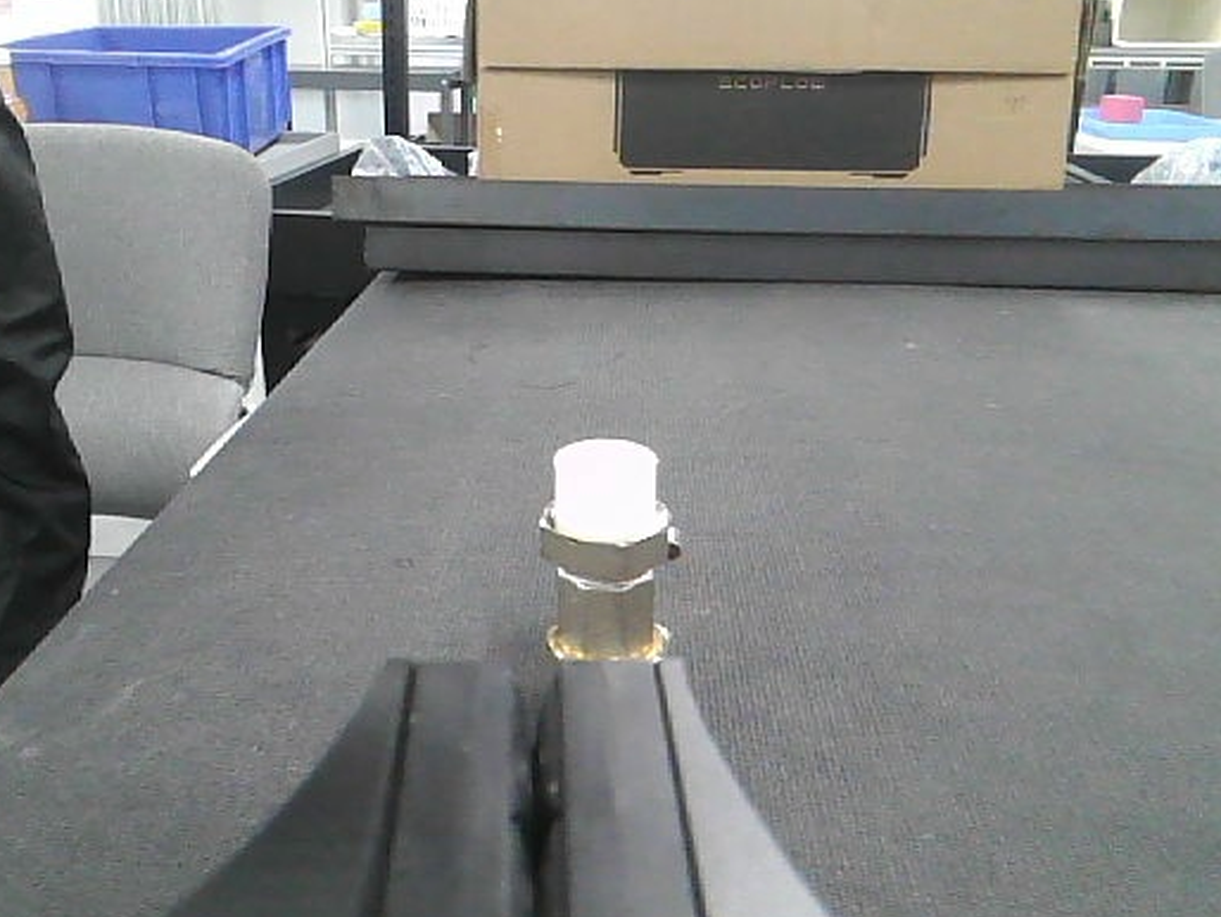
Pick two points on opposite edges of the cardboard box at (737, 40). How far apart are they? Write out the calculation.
Actual size ≈ 44.6 cm
Edge pixels: (478, 40), (1077, 40)
Size in pixels = 1077 - 478 = 599 px
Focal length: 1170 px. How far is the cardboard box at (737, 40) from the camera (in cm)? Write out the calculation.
Depth = focal length · actual size / size in pixels = 1170 · 44.6 / 599 = 87.1 cm
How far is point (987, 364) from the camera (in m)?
0.731
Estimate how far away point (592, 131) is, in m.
0.909
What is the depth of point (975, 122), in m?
0.894
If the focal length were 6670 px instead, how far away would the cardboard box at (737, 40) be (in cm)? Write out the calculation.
Depth = focal length · actual size / size in pixels = 6670 · 44.6 / 599 = 496.6 cm
